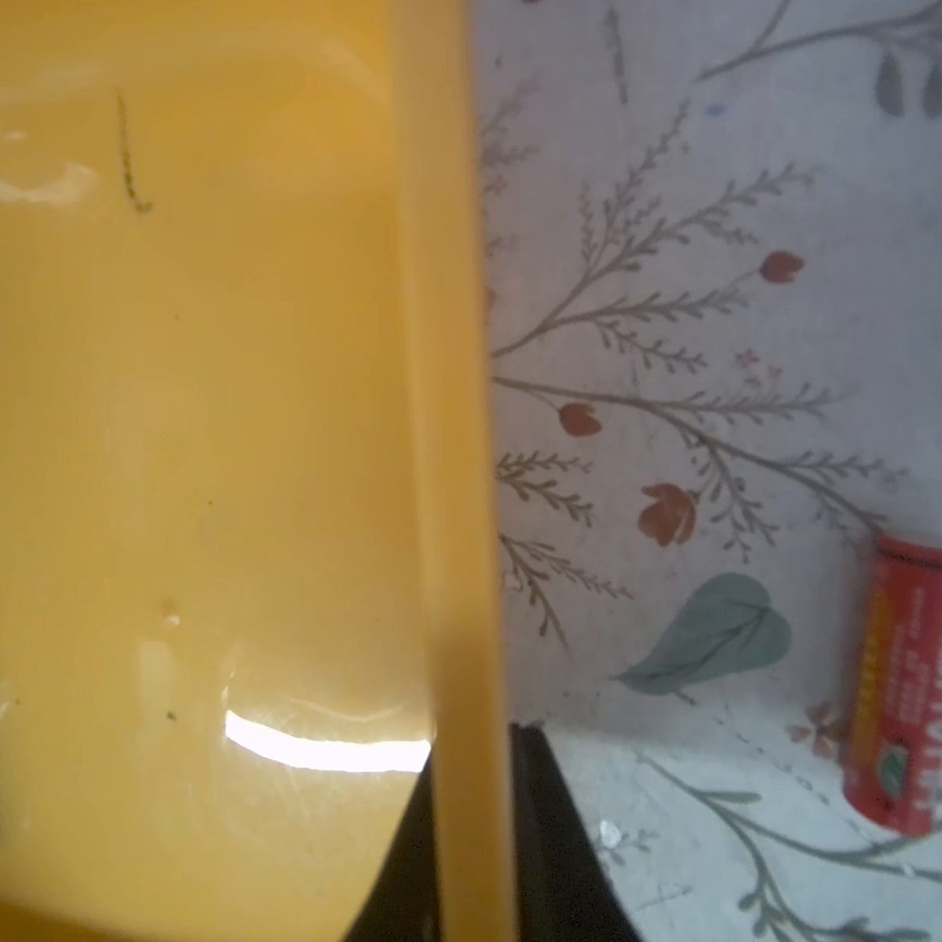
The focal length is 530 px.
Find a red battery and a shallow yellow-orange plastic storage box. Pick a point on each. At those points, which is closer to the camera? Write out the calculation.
Red battery: at (921, 574), depth ~ 8.8 cm
Shallow yellow-orange plastic storage box: at (115, 429), depth ~ 11.8 cm
Depths: 8.8 < 11.8
Closer: red battery
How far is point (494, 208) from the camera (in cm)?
10.3
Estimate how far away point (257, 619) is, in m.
0.119
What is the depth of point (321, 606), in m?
0.117
